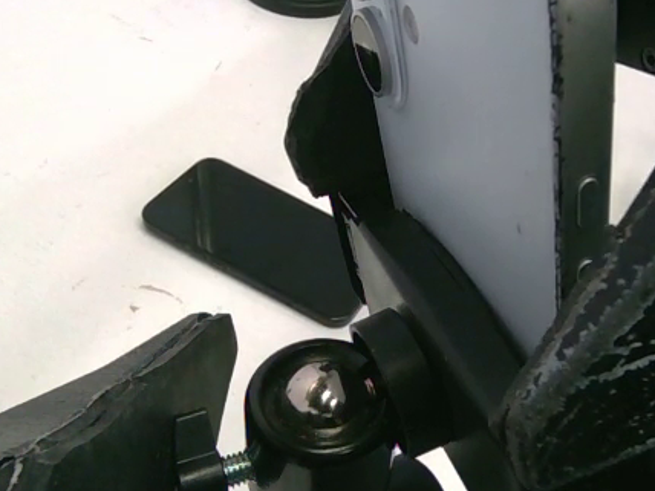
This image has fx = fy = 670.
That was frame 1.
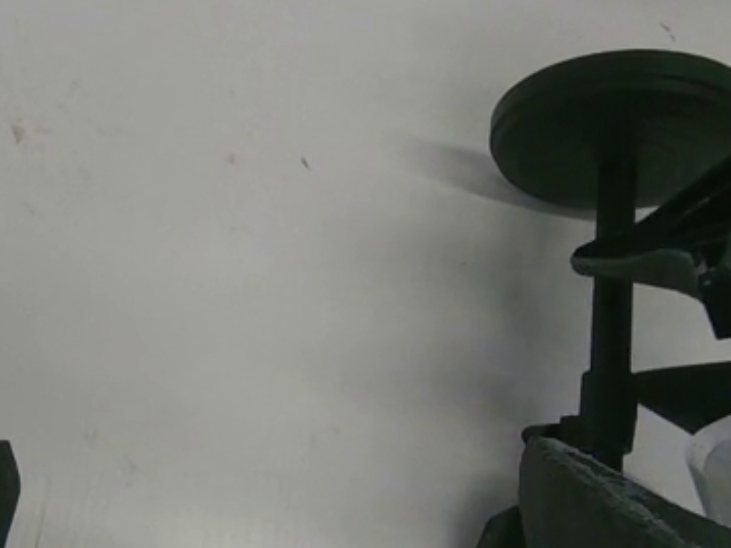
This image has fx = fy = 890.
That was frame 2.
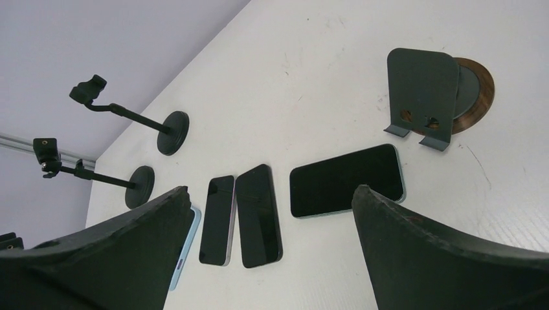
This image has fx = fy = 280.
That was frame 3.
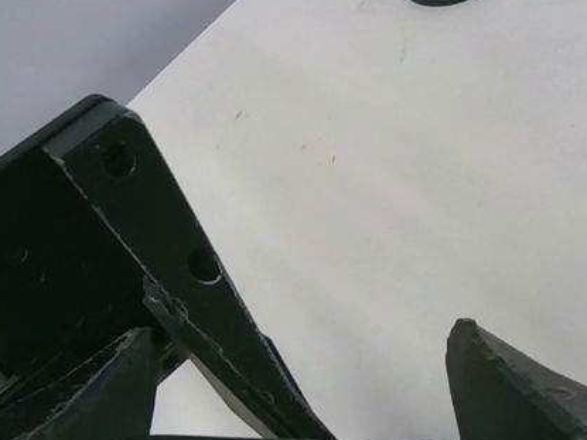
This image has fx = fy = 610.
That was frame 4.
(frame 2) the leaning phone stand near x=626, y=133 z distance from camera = 37.6 centimeters
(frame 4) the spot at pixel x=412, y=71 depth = 50.0 centimeters
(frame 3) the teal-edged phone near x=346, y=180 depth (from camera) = 34.5 centimeters
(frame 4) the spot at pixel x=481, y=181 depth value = 41.3 centimeters
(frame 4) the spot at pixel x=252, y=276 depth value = 46.3 centimeters
